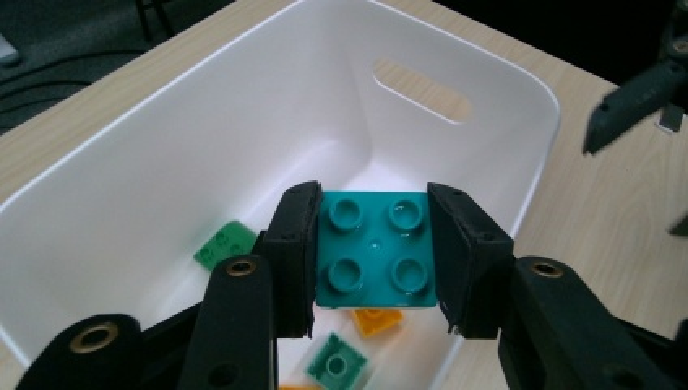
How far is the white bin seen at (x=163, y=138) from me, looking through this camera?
0.198 m.

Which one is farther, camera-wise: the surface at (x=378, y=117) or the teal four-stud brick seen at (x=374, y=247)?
The surface at (x=378, y=117).

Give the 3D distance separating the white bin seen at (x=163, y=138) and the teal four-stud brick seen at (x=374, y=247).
0.161 m.

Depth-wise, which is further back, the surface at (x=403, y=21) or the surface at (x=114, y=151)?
The surface at (x=403, y=21).

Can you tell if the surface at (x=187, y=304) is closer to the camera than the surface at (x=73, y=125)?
Yes.

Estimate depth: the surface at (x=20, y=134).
0.343 m.

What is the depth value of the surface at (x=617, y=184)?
0.360 m.

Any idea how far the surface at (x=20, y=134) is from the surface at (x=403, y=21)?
0.378 m.

